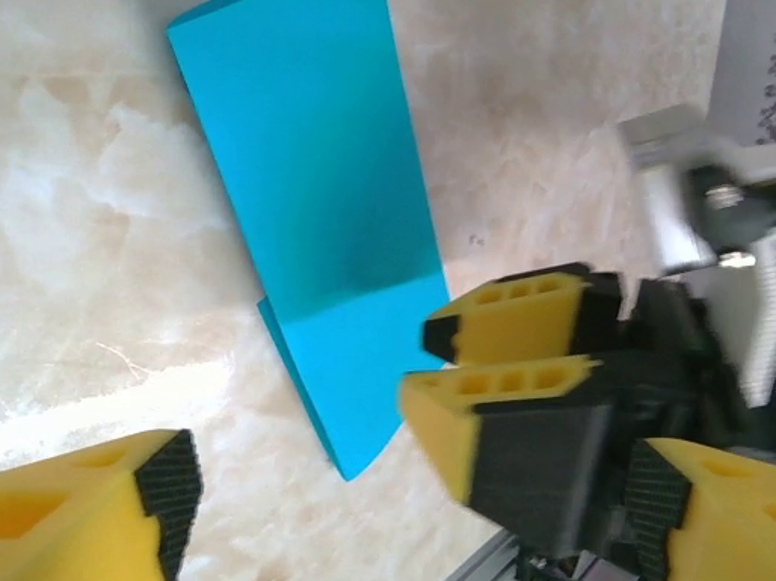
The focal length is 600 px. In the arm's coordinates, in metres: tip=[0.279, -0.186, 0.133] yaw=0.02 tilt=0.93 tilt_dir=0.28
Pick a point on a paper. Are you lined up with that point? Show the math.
Paper: at (290, 67)
Where the gripper would land if lowered straight down: (75, 305)
Offset right in the image ≈ 0.073 m
Offset up in the image ≈ 0.066 m
Image right, in the arm's axes = (cos(yaw), sin(yaw)) = (cos(0.02), sin(0.02)) = (1.000, 0.020)
Image up, in the arm's axes = (-sin(yaw), cos(yaw)) = (-0.020, 1.000)
Move = offset right * image right + offset up * image up = 0.073 * (1.000, 0.020) + 0.066 * (-0.020, 1.000) = (0.072, 0.067) m
Goal = tip + move = (0.279, -0.186) + (0.072, 0.067) = (0.351, -0.119) m
Length of the move = sqrt(0.072^2 + 0.067^2) = 0.098 m
Lined up (within 0.02 m)? 0.098 >= 0.02, so no
